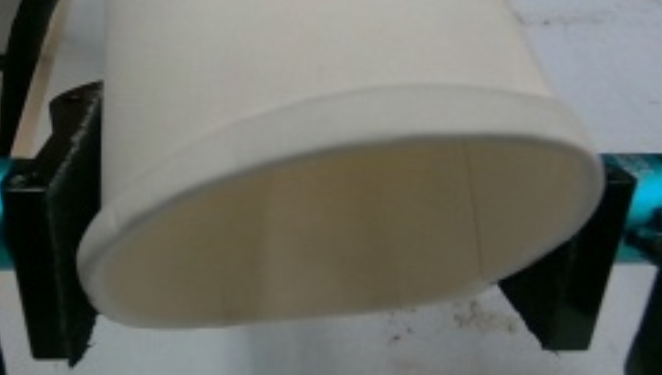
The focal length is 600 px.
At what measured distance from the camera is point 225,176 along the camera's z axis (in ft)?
0.194

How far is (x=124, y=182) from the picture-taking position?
0.216 feet

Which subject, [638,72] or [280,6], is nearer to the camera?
[280,6]

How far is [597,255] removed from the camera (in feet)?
0.303

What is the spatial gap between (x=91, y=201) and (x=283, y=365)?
0.128 metres

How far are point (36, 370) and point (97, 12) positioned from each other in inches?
10.04

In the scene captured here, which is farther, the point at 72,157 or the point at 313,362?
the point at 313,362

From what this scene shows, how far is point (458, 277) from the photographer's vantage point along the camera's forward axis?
97 millimetres

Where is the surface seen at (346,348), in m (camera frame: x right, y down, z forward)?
(0.004, 0.054, 0.207)

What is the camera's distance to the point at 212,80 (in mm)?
62

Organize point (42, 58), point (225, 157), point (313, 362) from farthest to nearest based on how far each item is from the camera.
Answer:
point (42, 58)
point (313, 362)
point (225, 157)

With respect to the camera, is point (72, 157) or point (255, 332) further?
point (255, 332)

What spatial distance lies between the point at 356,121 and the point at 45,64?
31.7 cm

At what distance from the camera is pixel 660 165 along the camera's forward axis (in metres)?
0.095

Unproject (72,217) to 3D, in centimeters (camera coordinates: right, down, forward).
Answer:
(-3.7, 0.4, 8.1)

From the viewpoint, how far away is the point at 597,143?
29.7 centimetres

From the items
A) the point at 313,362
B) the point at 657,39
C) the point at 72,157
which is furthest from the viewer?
the point at 657,39

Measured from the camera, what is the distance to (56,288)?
0.080 metres

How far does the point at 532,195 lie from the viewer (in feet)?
0.276

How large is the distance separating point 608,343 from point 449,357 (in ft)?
0.179

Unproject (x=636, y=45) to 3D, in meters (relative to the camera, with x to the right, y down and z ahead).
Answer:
(0.172, -0.082, 0.364)

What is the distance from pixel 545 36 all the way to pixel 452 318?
215 mm

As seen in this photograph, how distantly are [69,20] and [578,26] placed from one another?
315 mm
